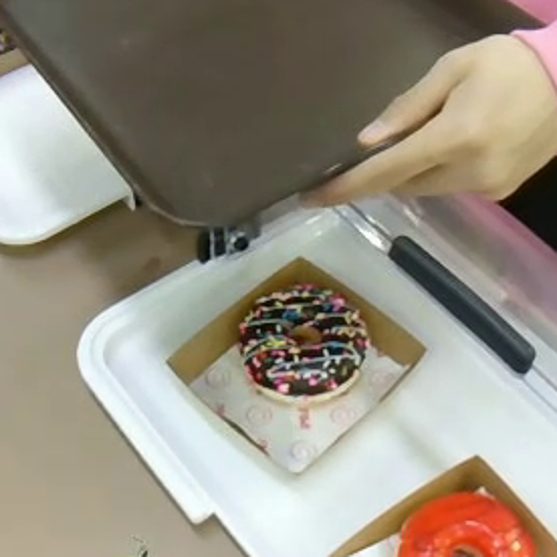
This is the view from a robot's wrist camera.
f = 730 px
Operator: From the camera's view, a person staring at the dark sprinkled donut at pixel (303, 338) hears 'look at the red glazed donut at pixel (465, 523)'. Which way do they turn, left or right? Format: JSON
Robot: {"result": "right"}
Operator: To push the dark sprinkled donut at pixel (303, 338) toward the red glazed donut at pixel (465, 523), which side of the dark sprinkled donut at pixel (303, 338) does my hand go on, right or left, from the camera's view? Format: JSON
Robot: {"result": "left"}
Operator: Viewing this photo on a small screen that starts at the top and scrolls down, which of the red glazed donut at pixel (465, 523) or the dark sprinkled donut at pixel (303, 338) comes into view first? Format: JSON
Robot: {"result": "the dark sprinkled donut"}
